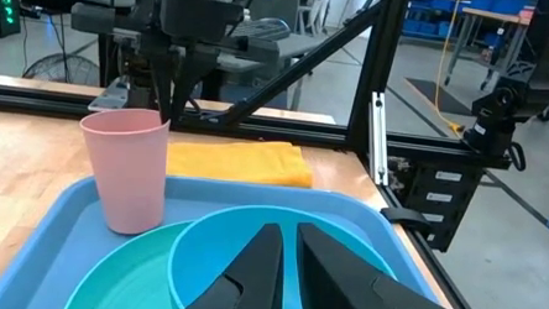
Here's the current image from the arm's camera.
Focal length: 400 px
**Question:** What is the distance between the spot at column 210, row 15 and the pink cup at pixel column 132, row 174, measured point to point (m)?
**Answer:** 0.156 m.

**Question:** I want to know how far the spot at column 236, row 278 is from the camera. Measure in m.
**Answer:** 0.072 m.

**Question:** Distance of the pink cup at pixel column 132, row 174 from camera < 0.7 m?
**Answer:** Yes.

